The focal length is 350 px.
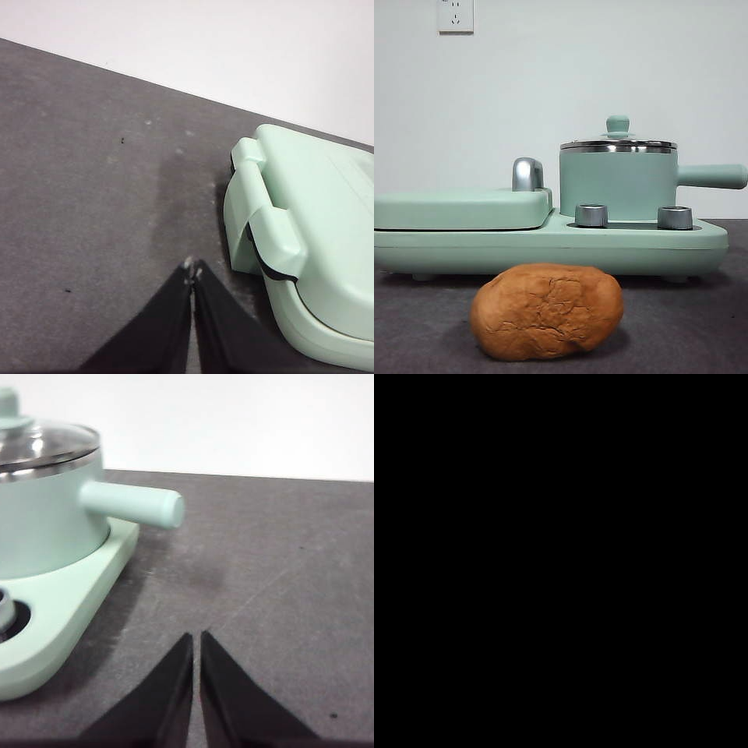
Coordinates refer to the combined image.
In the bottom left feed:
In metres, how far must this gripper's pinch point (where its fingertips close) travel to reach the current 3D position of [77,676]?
0.183

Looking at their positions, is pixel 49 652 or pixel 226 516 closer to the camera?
pixel 49 652

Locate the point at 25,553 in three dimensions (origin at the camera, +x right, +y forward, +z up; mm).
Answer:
(-127, 281, 6)

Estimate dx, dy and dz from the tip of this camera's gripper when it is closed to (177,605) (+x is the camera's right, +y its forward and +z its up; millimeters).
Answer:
(-12, 223, -15)

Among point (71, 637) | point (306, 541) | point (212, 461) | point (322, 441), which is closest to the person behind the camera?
point (71, 637)

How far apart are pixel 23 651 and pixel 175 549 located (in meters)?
0.251

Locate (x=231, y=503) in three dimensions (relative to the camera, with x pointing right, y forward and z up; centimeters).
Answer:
(7.3, 57.7, 9.5)

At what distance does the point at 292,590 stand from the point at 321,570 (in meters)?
0.058

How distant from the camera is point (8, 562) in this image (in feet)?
0.922

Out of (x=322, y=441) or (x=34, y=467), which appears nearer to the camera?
(x=34, y=467)

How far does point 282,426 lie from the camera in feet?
2.141

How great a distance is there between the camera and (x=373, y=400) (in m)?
0.606

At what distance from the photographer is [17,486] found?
257 mm

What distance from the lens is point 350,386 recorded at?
60.3cm

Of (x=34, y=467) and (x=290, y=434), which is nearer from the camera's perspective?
(x=34, y=467)

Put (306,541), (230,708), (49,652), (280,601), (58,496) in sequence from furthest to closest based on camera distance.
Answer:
(306,541) > (280,601) > (58,496) > (49,652) > (230,708)

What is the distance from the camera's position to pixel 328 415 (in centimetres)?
63.0

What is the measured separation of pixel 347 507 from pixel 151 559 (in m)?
0.339

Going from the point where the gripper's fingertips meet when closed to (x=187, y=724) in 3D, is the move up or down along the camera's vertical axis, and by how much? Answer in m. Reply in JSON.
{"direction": "down", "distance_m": 0.021}

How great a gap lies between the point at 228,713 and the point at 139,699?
0.020 metres

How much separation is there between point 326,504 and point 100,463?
0.395m

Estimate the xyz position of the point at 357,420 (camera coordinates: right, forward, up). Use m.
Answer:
(0.306, 0.625, 0.252)

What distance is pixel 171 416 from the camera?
68.0cm

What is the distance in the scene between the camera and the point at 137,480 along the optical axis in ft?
2.221

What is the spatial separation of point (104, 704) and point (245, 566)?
0.224 meters

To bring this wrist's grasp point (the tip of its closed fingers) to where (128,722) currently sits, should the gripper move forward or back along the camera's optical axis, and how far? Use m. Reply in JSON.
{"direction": "back", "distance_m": 0.052}

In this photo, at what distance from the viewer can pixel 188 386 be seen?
2.133 ft
